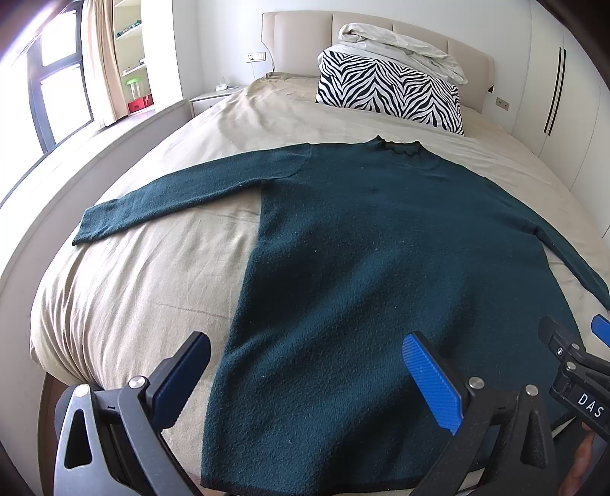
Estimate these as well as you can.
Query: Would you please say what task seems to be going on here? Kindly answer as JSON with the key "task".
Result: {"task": "laying out or folding a sweater on a bed"}
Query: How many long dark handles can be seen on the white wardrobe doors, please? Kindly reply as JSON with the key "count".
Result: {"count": 2}
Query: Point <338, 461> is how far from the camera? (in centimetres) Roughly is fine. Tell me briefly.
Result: Depth: 13 cm.
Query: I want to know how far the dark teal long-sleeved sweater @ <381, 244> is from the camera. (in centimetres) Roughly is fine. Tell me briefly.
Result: Depth: 26 cm.
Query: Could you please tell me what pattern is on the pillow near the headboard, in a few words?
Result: Black and white zebra stripes
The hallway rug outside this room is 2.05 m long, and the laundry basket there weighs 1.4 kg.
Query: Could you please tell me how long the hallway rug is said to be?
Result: The hallway rug is 2.05 m long.
